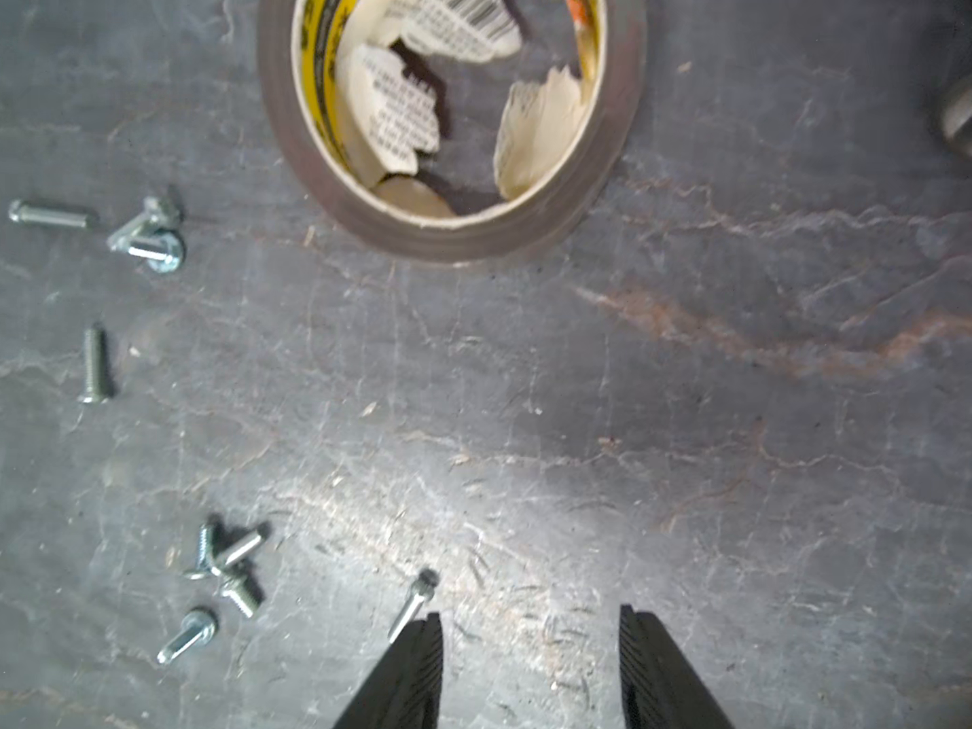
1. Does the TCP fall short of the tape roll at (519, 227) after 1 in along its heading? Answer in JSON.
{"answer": true}
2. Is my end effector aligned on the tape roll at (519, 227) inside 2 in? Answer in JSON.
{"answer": false}
